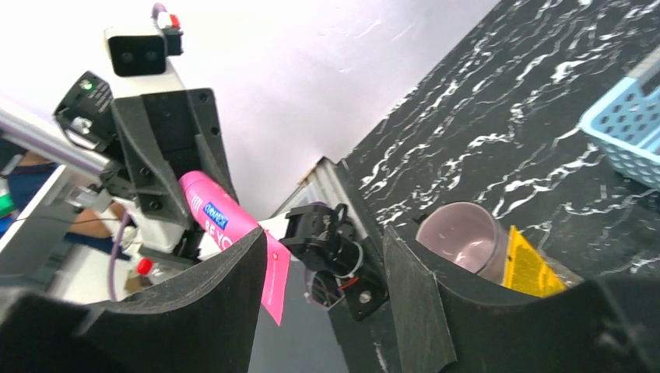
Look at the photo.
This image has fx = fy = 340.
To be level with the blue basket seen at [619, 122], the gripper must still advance 18.3 centimeters.
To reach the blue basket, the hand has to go right.
